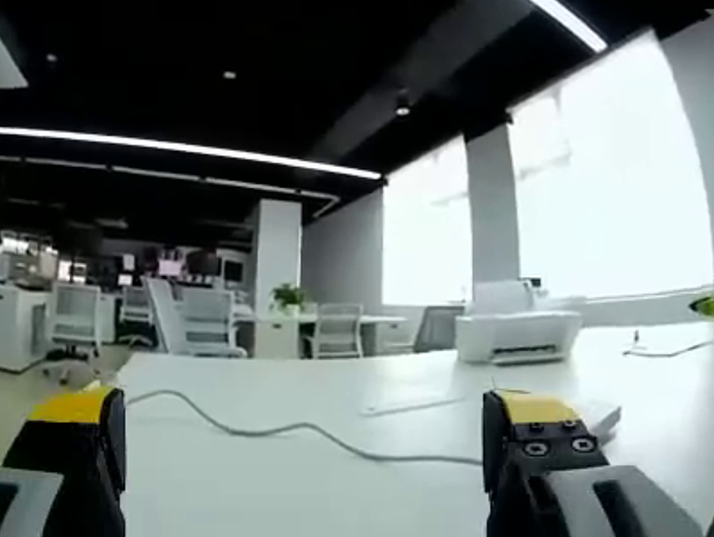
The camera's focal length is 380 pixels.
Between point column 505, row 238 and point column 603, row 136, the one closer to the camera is point column 603, row 136.
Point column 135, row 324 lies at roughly 15.5 ft from the camera.
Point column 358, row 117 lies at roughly 11.7 ft from the camera.
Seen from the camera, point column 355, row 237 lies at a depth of 19.1 ft.
